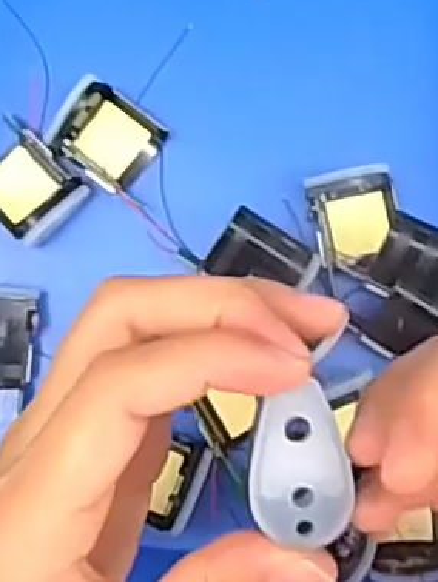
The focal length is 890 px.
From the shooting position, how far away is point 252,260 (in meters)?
0.362

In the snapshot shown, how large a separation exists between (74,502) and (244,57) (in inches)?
10.02

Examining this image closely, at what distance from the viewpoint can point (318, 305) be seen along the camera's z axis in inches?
8.69

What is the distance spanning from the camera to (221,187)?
1.280 feet

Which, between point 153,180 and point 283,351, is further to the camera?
point 153,180

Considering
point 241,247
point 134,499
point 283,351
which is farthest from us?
point 241,247

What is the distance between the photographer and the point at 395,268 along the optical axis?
1.205 ft

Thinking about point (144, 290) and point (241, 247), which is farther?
point (241, 247)

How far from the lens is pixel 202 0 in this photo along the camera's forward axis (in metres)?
0.385

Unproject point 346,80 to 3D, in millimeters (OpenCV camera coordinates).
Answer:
(57, -94, 395)

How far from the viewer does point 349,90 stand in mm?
395

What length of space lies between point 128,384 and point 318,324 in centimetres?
5.4

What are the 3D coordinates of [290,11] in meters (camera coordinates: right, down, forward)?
(0.032, -0.125, 0.391)

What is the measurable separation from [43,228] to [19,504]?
0.196m

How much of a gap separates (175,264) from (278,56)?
0.105 m

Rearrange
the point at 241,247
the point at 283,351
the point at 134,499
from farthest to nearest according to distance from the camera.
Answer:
the point at 241,247 → the point at 134,499 → the point at 283,351

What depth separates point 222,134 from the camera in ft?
1.278

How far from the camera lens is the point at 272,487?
199 millimetres

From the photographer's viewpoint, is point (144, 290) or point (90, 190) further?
point (90, 190)

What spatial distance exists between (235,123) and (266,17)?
0.050 m

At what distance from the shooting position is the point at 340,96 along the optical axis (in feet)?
1.297

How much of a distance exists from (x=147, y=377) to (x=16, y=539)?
0.041 meters

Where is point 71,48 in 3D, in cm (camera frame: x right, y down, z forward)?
(-6.3, -10.4, 37.2)
